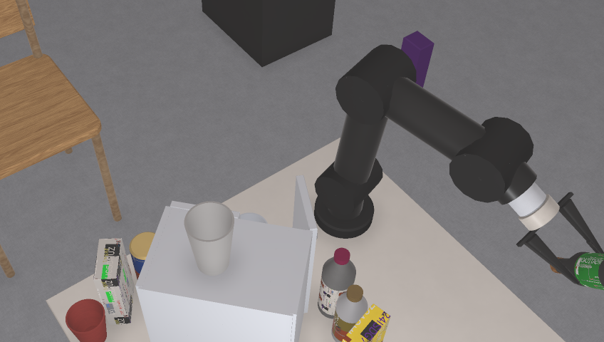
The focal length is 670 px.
Going straight from the cup at (210, 227) to the box at (114, 281) covers 26 cm.
In the real scene, the bottle at (348, 311) and the point at (169, 182) are separated by 134 cm, point to point.
The bottle at (348, 311) sits 124 cm from the camera.
The straight-line distance between the point at (491, 214) and the point at (242, 45) is 127 cm.
Straight-line distance, the point at (491, 112) to the point at (5, 19): 184 cm.
The camera sees the box at (114, 281) at a depth of 121 cm.
The extra depth of the point at (5, 19) over the point at (266, 268) is 91 cm.
Measured from the camera, the cup at (210, 227) is 107 cm away.
